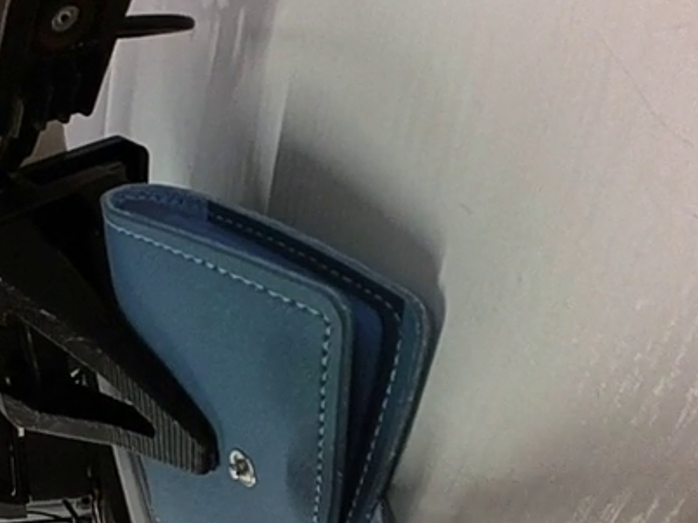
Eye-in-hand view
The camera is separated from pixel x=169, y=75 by 10.5 in.
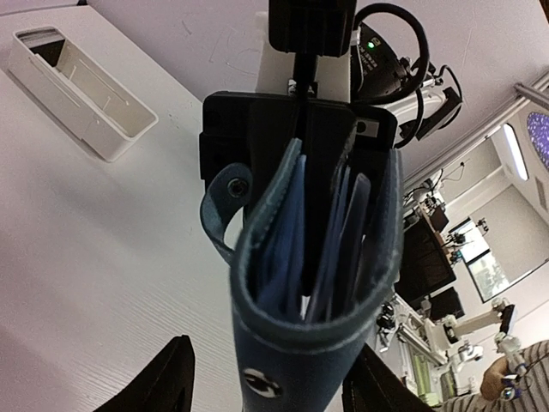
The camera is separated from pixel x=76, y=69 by 14.9 in.
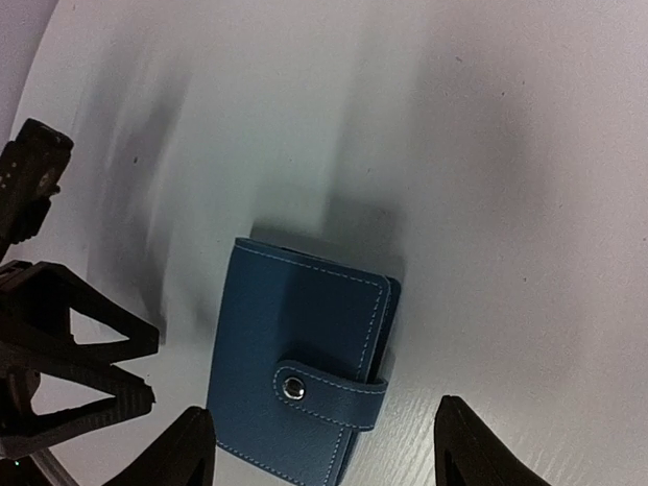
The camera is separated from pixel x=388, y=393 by 5.7 in.
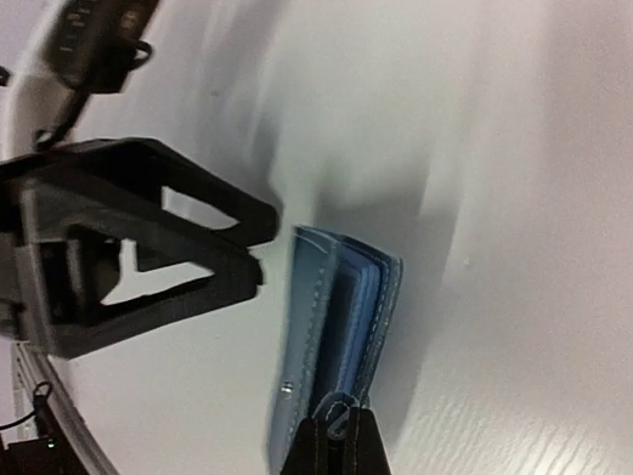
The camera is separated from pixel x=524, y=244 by 5.0 in.
